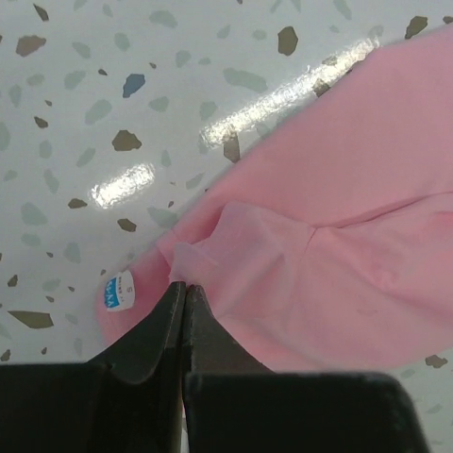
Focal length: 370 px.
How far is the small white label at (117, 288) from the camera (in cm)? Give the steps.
Physical size: about 2.4 cm
Edge pixels: (115, 274), (121, 310)
Size in pixels = sqrt((121 - 115)^2 + (310 - 274)^2) = 36 px
Depth = focal length * physical size / size in pixels = 370 * 2.4 / 36 = 24.7 cm
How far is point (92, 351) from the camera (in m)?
0.277
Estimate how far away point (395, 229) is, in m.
0.255
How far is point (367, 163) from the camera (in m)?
0.255
